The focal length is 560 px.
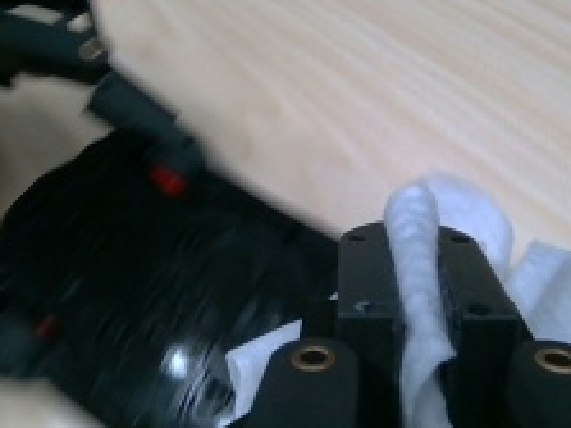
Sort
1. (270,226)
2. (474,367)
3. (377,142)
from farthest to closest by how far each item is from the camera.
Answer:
(377,142) > (270,226) > (474,367)

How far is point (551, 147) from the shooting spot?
177mm

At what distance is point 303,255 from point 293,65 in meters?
0.125

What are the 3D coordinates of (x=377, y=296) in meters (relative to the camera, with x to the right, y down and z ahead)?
(0.013, 0.012, 0.079)

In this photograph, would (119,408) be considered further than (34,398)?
No

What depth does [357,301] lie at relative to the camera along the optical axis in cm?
7.8

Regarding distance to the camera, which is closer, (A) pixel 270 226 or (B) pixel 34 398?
(A) pixel 270 226

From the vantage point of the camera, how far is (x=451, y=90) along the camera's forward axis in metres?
0.201

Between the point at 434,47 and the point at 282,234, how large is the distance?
127 mm

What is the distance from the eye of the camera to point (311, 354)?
0.234ft

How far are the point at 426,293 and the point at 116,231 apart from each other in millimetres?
95

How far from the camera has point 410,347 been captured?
0.266 ft

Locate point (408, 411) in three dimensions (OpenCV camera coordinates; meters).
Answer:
(0.018, 0.028, 0.078)

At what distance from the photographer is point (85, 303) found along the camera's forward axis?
0.143m

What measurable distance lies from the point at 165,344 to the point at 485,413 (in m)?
0.079

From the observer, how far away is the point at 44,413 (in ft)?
0.529

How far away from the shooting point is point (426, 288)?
0.287 feet
